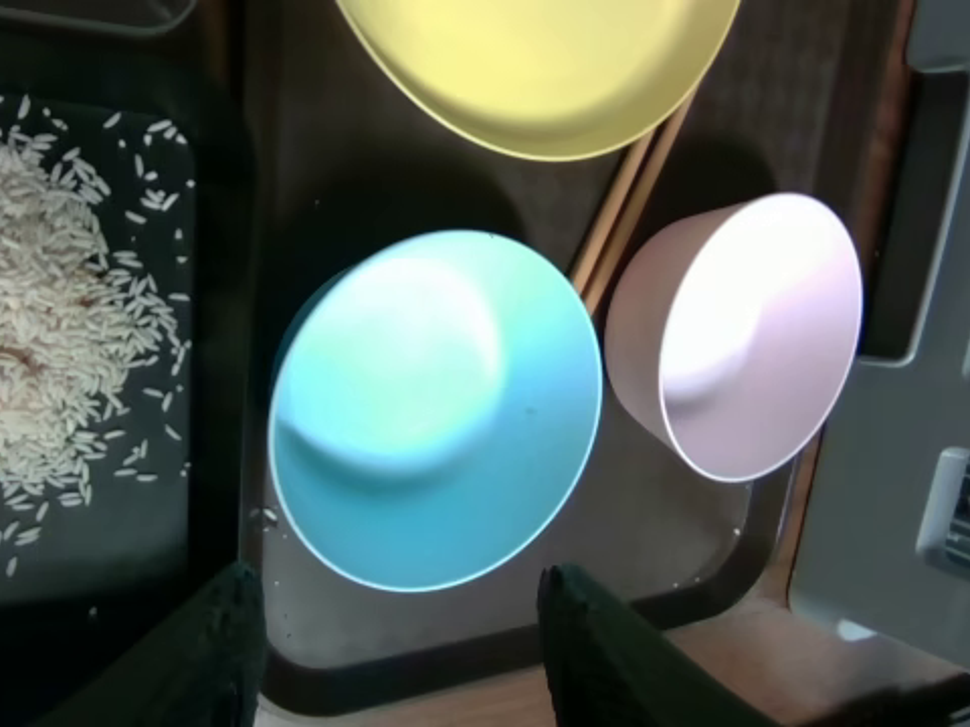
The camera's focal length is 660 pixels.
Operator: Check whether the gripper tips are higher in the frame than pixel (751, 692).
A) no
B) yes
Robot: B) yes
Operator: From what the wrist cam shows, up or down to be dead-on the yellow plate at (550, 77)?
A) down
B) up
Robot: B) up
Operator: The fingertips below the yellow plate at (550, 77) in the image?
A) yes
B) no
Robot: A) yes
